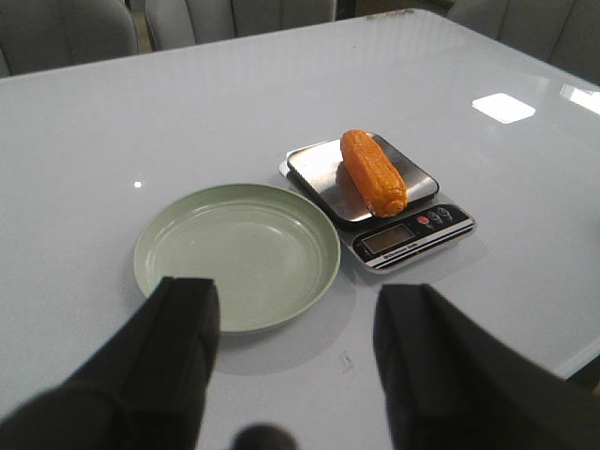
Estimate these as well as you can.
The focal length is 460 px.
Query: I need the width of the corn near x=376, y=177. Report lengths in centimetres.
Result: 4.3 centimetres
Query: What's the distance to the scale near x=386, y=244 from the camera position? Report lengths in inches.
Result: 18.2 inches
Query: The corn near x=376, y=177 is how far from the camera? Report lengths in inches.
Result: 18.1 inches
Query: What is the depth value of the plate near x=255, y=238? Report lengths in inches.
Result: 19.1 inches
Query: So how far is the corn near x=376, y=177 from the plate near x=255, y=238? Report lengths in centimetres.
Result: 14.1 centimetres
